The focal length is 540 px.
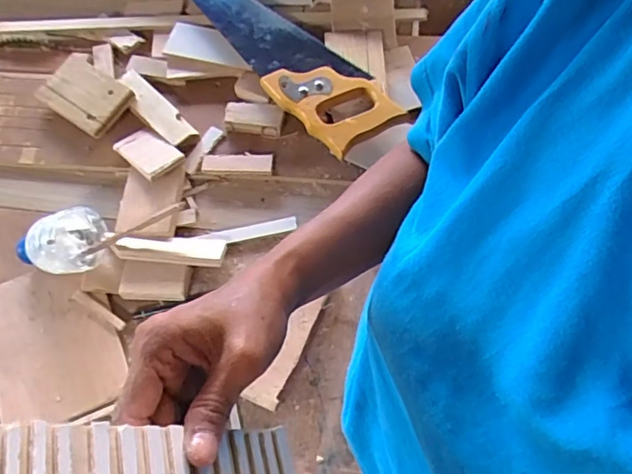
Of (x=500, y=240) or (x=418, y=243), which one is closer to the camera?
(x=500, y=240)

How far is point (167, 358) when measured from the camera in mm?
246

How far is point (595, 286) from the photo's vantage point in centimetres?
21.1

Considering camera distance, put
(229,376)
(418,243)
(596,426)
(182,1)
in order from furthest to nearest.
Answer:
(182,1) > (418,243) > (229,376) > (596,426)

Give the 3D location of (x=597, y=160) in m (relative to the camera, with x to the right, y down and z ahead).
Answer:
(0.109, -0.030, 0.208)

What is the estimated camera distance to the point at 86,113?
0.646 meters

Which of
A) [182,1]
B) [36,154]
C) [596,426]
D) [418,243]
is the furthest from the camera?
[182,1]

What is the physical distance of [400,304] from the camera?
0.299 meters

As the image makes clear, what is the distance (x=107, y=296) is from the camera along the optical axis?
56.4 cm

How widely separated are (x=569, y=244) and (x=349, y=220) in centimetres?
15.0

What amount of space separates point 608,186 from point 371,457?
0.258 metres

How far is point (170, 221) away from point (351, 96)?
251 mm

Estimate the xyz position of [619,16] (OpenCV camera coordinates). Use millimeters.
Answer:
(118, -86, 209)

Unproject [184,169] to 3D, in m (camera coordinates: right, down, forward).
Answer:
(-0.152, -0.078, 0.617)

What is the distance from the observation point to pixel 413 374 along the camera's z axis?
11.56 inches

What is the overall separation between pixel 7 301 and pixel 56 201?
0.129 meters

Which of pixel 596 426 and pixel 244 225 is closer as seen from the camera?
pixel 596 426

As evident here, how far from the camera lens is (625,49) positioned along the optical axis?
8.09 inches

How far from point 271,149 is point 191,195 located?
108 millimetres

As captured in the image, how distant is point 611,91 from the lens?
0.207 metres

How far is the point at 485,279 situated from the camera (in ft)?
0.848

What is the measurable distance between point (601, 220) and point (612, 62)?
0.061 metres

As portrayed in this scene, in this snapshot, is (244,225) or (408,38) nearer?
(244,225)
